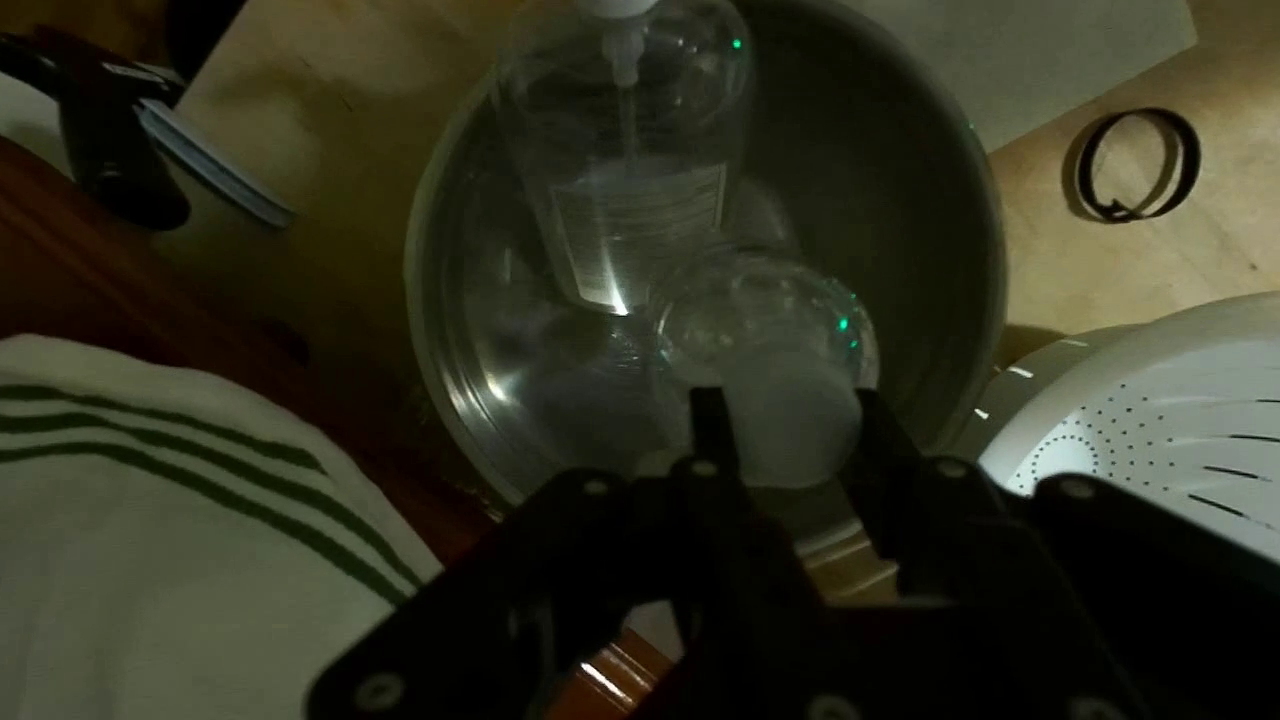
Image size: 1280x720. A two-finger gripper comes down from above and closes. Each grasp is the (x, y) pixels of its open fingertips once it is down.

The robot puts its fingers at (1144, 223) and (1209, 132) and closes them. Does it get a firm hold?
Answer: No

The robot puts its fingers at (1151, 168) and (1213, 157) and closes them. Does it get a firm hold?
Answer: Yes

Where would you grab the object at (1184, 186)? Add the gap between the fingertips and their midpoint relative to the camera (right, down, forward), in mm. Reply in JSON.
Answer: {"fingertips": [[1159, 162], [1209, 160]], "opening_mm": 26, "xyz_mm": [301, -112, 410]}

